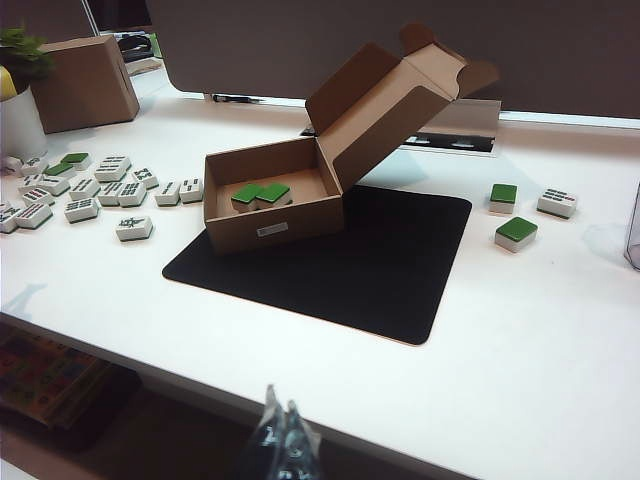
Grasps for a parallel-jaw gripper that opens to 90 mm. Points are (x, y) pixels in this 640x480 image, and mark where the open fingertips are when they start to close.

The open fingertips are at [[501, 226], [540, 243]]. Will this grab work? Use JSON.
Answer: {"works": true}

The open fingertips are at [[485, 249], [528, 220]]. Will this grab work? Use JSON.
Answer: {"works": true}

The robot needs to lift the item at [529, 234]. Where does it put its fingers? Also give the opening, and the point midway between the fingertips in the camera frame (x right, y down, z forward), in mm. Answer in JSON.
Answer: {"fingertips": [[487, 226], [536, 256]], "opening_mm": 79, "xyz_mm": [240, 3, 592]}

